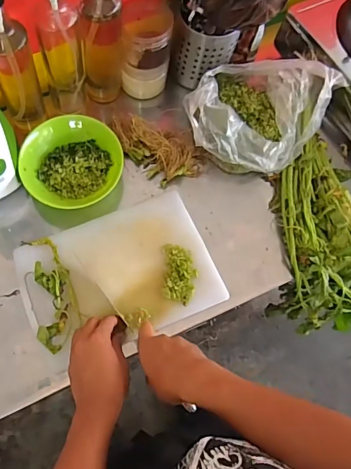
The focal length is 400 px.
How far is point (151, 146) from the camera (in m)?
0.71
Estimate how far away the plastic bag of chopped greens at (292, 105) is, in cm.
68.1
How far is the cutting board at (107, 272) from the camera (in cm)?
65.2
